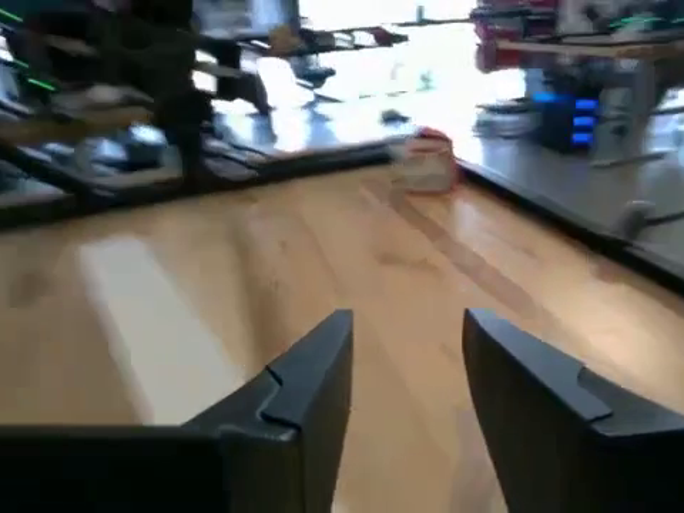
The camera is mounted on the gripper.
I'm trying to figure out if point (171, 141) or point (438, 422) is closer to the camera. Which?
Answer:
point (438, 422)
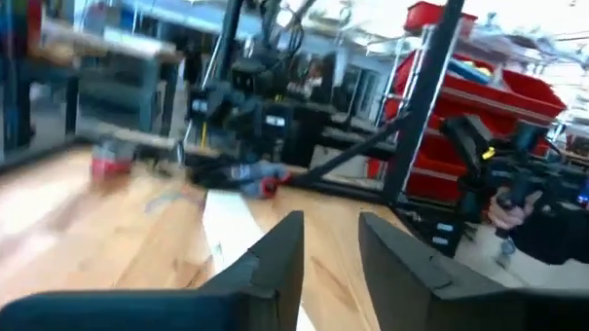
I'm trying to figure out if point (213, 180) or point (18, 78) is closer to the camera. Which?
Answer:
point (213, 180)
